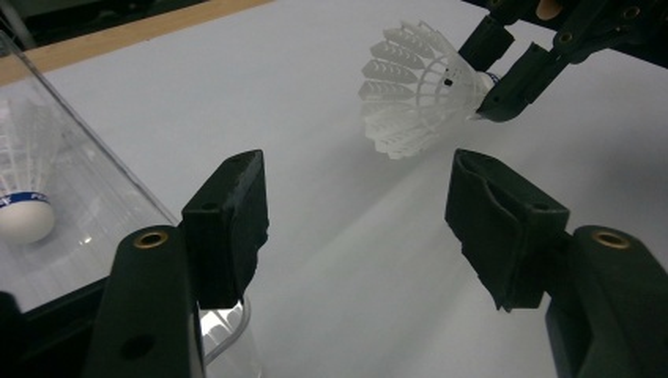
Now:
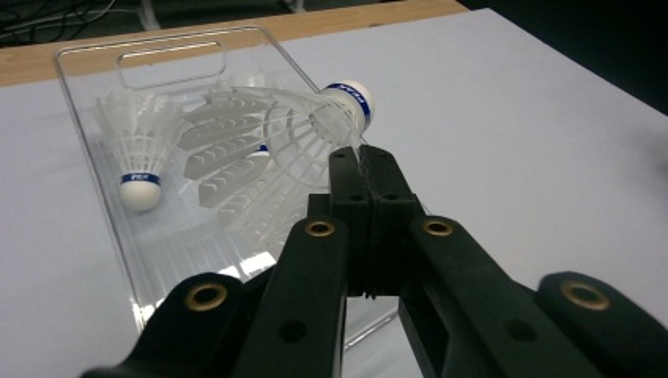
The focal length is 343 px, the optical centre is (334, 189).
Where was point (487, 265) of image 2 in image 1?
on the gripper
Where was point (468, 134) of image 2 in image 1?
[352, 108]
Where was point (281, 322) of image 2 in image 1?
on the gripper
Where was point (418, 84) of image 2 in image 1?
[287, 64]
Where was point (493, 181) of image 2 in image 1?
[387, 158]
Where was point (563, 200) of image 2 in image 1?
hidden
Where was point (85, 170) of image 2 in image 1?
out of view
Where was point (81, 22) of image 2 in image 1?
out of view
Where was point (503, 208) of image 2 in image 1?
[401, 190]
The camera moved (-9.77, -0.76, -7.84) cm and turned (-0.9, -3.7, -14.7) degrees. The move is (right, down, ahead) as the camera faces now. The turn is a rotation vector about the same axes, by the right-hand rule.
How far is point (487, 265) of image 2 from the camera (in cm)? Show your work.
Match in image 1: it moves with the camera, so can't triangulate
Depth by eye ≈ 6.5 cm
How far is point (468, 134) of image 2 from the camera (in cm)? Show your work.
Match in image 1: (352, 108)
Lens distortion: small
Corrected for the turn = (352, 108) rotated by (0.9, 3.7, 14.7) degrees = (395, 112)
Parallax in x = 395 - 468 = -73 px
Pixels from centre = 395 - 334 = 61 px
Depth = (focal length * move right - pixels from centre * move ahead) / parallax = (343 * (-9.77) - 61 * (-7.84)) / (-73) = (-3351.11 - (-478.24)) / (-73) = -2872.87 / (-73) = 39.4 cm
